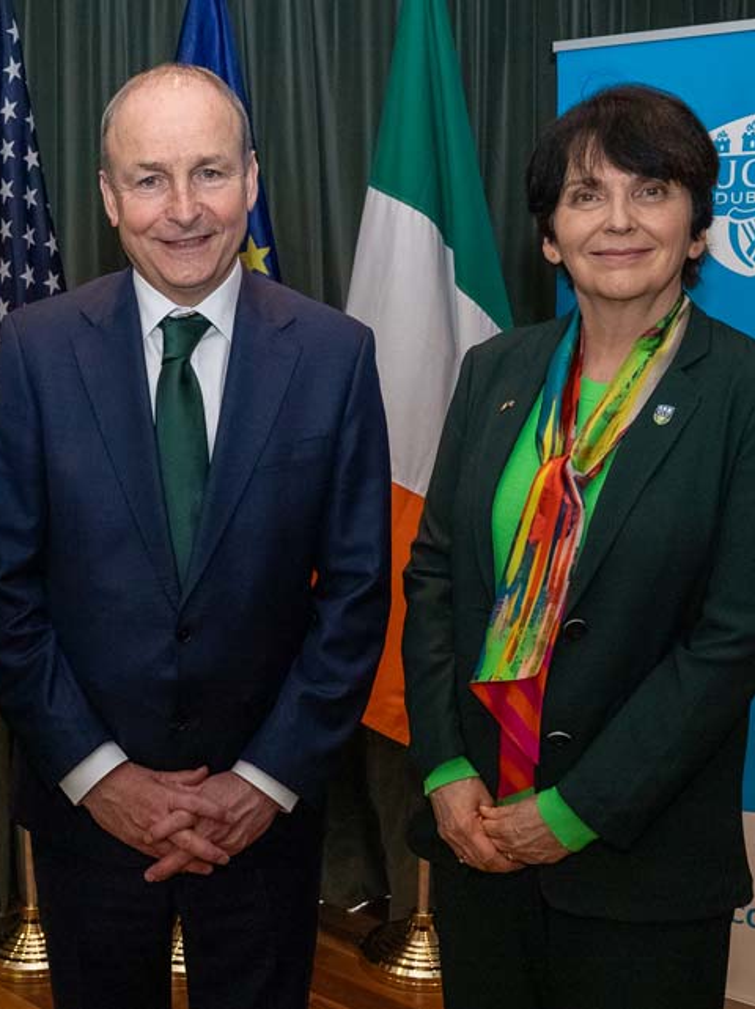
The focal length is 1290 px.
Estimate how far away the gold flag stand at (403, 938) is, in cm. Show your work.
Edges: (418, 860), (432, 990)
Actual size ≈ 34.8 cm
Size in the image = √((432 − 418)² + (990 − 860)²) = 131 px
Depth = focal length × actual size ÷ size in the image = 1290 × 34.8 ÷ 131 = 342.7 cm
